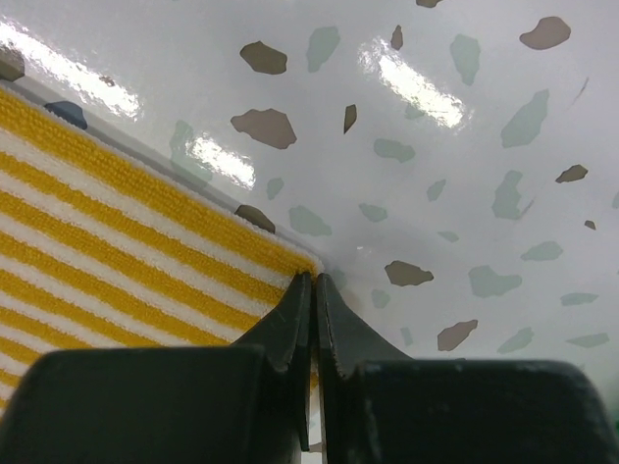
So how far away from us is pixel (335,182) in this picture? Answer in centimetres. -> ~13.3 centimetres
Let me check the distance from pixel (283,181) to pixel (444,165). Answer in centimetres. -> ~5.5 centimetres
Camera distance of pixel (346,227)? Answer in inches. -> ~5.5 inches
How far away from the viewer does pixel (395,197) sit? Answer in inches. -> ~5.3 inches
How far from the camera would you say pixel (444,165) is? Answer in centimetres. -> ~13.0 centimetres
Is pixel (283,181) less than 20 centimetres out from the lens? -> yes
